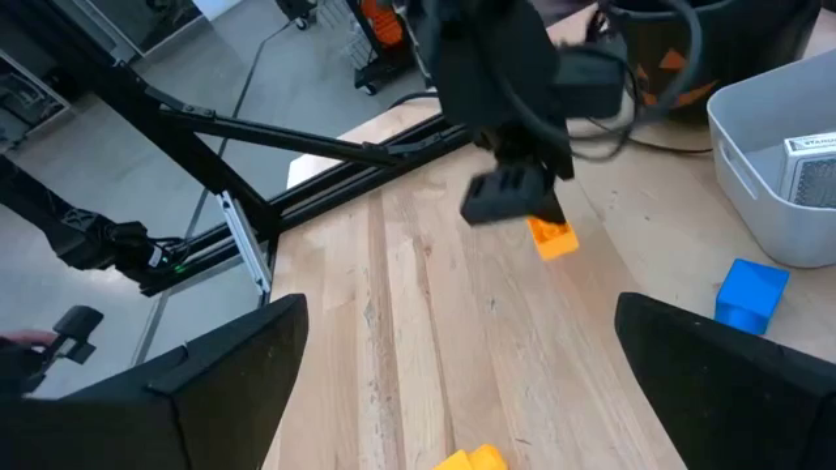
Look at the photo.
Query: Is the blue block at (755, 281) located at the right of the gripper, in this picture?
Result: yes
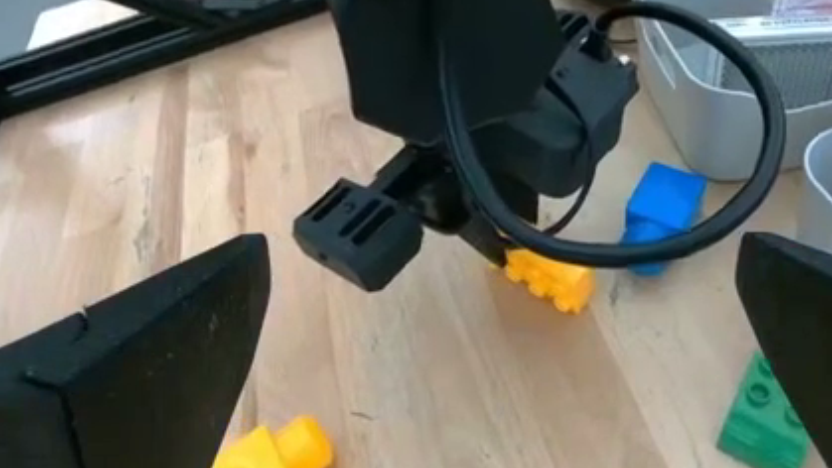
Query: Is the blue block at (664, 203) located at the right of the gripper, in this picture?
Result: yes
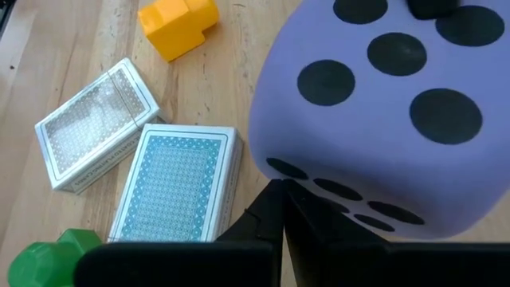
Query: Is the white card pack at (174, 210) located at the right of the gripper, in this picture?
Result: no
